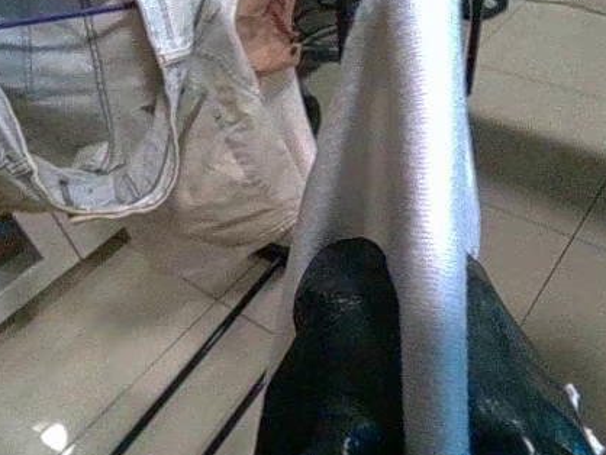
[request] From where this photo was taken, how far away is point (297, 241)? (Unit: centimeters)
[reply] Approx. 11.2 cm
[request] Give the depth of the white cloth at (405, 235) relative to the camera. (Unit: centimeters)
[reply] Approx. 6.8 cm
